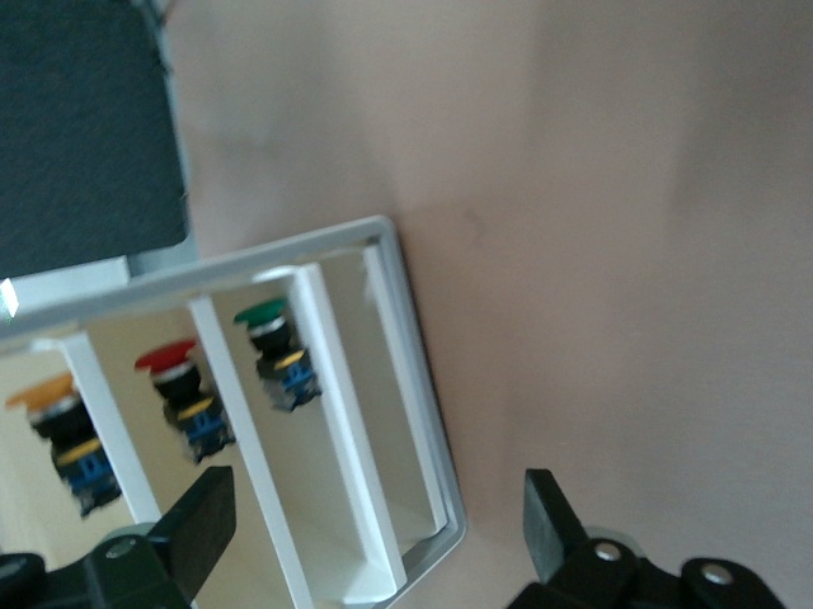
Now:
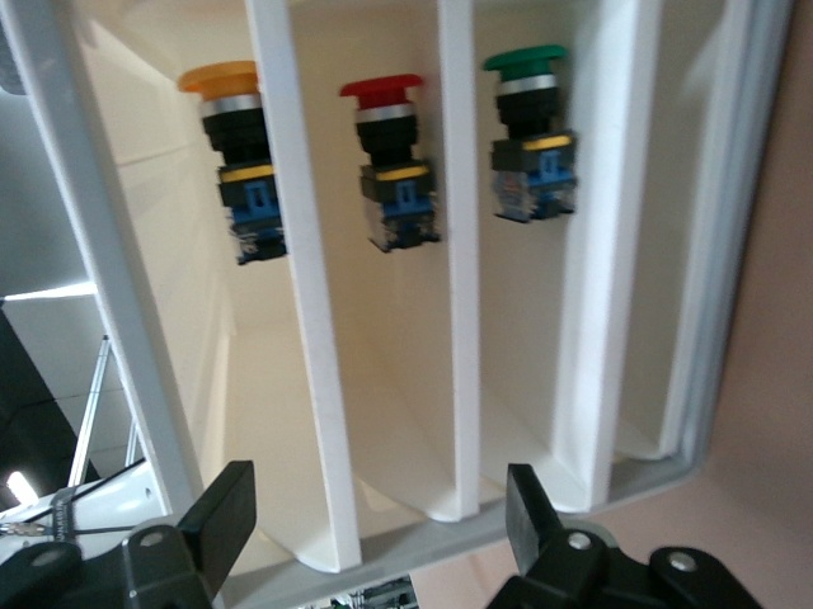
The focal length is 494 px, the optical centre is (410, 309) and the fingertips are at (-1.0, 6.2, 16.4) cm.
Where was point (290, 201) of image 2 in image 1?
[115, 454]
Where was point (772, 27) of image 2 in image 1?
[395, 264]
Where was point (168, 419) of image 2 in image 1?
out of view
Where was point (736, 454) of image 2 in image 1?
[478, 509]
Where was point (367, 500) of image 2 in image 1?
out of view
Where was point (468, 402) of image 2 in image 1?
[287, 550]
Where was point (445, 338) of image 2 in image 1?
[256, 509]
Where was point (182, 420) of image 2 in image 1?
out of view
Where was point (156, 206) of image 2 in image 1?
out of view
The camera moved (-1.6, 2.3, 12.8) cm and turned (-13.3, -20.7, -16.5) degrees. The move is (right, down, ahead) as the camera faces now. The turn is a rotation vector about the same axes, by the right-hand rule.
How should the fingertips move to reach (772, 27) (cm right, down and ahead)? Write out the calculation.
In image 1: (395, 264)
Lens distortion: small
With the camera's turn undone = (395, 264) rotated by (13.3, 20.7, 16.5) degrees = (616, 162)
Disparity in x = 616 − 772 = -156 px
Pixels from centre = 616 − 410 = 206 px
Depth = (focal length × move right − pixels from centre × move ahead) / disparity = (494 × (-1.6) − 206 × 12.8) / (-156) = (-790.4 − 2636.8) / (-156) = -3427.2 / (-156) = 22.0 cm
Right of the camera ≈ 16.3 cm
Down from the camera ≈ -12.7 cm
Offset = (right, down, depth) − fingertips = (16.3, -12.7, 22.0) − (-1.0, 6.2, 16.4) = (17.3, -18.9, 5.6) cm
If I closed now, would that point be between the fingertips? no
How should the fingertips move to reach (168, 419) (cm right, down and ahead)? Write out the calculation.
In image 1: out of view, so can't triangulate
Estimated depth ≈ 19.0 cm
Right of the camera = (x − centre x) × depth / focal length = (168 − 410) × 19.0 / 494 = -9.3 cm
Down from the camera = (y − centre y) × depth / focal length = (419 − 309) × 19.0 / 494 = 4.2 cm
Offset = (right, down, depth) − fingertips = (-9.3, 4.2, 19.0) − (-1.0, 6.2, 16.4) = (-8.3, -2.0, 2.6) cm
If I closed now, would that point be between the fingertips? no
